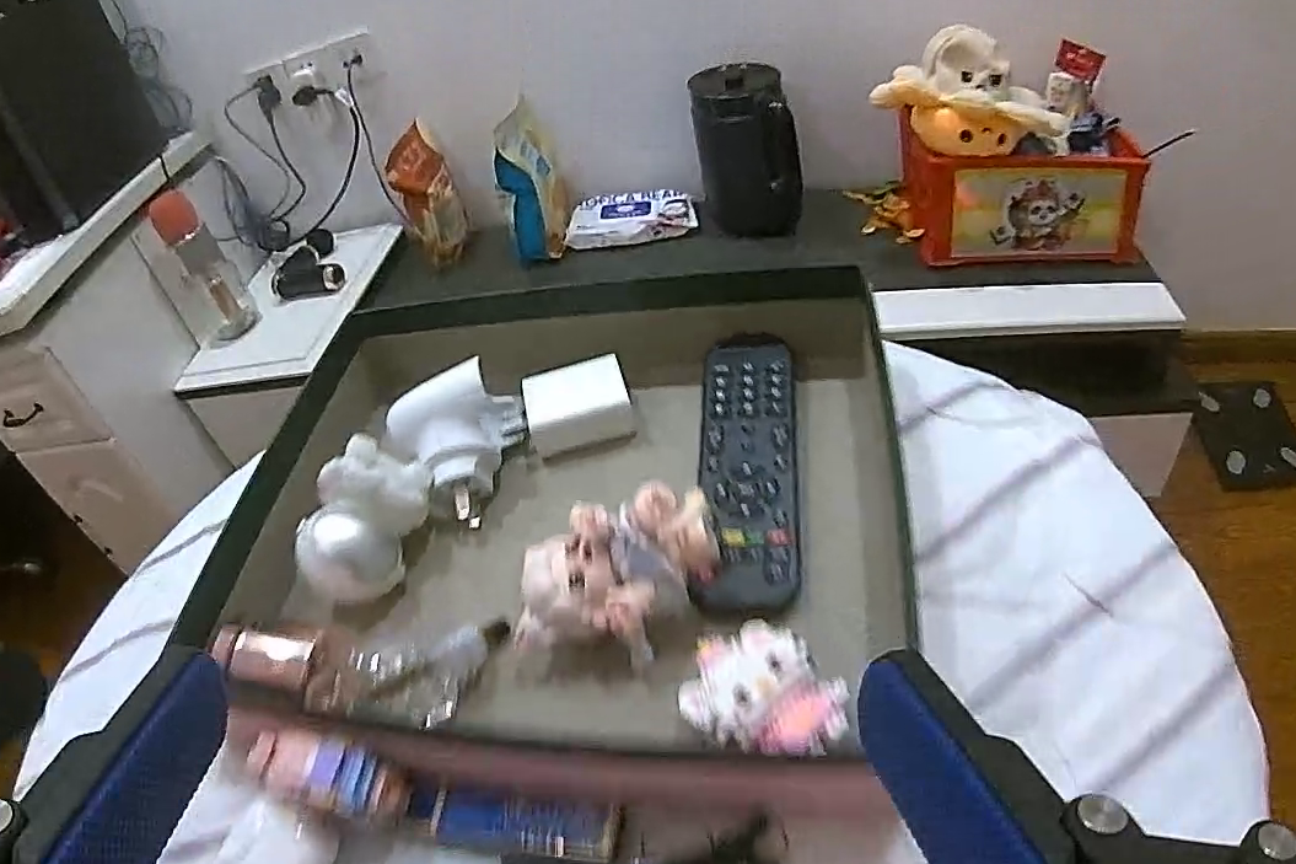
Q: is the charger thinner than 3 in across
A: Yes.
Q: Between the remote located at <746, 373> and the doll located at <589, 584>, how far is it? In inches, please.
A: 5.5 in.
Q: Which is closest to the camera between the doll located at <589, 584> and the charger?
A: The doll.
